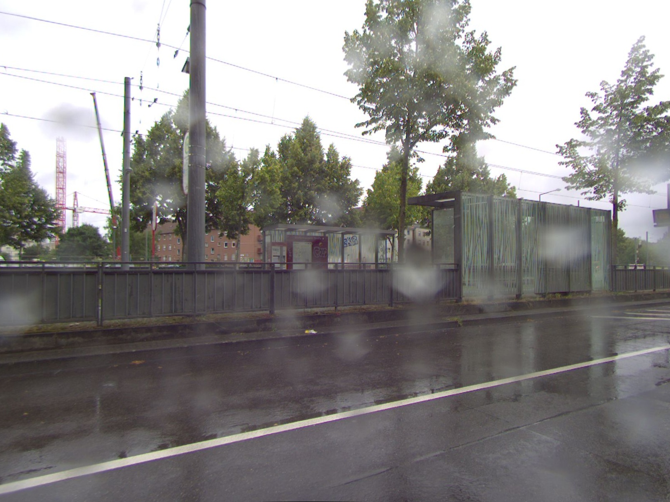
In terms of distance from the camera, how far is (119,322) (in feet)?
20.2

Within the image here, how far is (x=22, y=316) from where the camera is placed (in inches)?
218

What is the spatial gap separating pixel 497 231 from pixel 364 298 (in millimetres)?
4615

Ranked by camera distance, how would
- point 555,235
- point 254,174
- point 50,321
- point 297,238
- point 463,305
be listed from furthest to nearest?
point 297,238 → point 254,174 → point 555,235 → point 463,305 → point 50,321

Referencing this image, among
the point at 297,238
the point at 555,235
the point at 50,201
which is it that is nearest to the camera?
the point at 555,235

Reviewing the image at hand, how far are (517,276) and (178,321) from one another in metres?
9.15

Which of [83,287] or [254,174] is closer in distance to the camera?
[83,287]

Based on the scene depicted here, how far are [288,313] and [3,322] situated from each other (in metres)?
4.31

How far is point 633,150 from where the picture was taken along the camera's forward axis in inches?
557

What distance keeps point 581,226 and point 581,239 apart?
488 mm

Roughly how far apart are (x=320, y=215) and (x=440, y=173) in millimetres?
16865

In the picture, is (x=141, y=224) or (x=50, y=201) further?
(x=141, y=224)

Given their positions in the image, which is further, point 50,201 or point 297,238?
point 50,201

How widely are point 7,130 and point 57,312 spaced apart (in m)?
13.1

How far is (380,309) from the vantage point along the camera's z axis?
346 inches

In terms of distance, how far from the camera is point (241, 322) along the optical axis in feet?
23.4

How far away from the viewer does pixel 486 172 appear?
4605cm

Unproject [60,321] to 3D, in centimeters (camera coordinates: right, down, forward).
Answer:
(-402, 99, 584)

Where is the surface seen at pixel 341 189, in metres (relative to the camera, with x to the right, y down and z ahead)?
(0.55, -5.09, 35.62)

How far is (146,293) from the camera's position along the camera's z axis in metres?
6.44

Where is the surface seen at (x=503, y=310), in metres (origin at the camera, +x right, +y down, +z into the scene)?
(4.12, 1.40, 10.32)

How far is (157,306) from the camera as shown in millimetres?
6509

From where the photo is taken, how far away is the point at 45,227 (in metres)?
24.7
